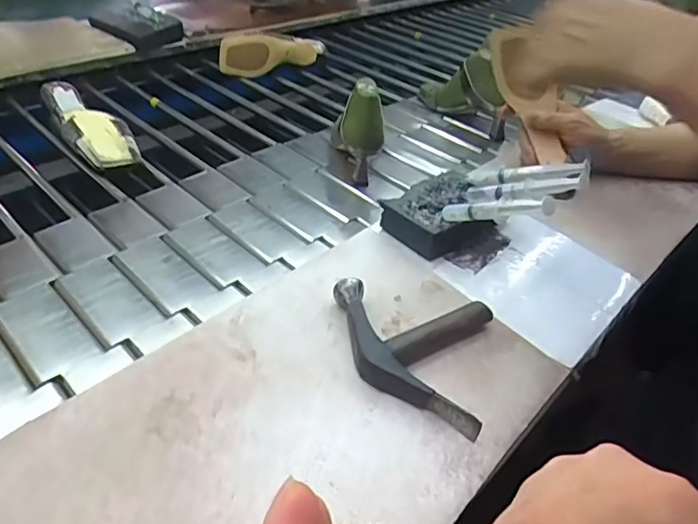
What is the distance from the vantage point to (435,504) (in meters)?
0.34

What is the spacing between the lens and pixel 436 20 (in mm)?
1594

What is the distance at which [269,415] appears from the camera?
0.39 metres

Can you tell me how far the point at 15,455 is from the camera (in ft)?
1.14

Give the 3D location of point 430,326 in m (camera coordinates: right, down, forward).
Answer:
(0.068, 0.054, 0.446)

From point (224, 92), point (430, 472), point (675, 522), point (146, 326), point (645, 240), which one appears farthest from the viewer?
point (224, 92)

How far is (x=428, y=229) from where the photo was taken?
538 mm

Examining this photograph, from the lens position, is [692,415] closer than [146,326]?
No

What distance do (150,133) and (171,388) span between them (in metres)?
0.58

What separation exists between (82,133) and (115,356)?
0.39 m

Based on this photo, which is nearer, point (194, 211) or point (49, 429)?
point (49, 429)

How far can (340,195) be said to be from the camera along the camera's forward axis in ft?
2.44

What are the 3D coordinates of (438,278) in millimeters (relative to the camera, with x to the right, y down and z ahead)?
(87, 16, 518)

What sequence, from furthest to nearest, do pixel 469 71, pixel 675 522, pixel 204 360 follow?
pixel 469 71, pixel 204 360, pixel 675 522

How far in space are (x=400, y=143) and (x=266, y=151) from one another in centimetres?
21.9

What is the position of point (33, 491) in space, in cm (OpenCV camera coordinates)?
(-19.7, 14.3, 32.9)

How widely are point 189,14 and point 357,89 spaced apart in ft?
2.52

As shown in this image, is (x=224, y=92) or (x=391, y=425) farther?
(x=224, y=92)

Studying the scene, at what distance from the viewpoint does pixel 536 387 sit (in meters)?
0.43

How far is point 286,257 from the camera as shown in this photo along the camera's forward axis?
0.61 meters

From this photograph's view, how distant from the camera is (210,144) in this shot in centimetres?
84.3

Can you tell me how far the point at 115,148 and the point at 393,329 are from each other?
0.50m

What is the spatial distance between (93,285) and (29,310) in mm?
63
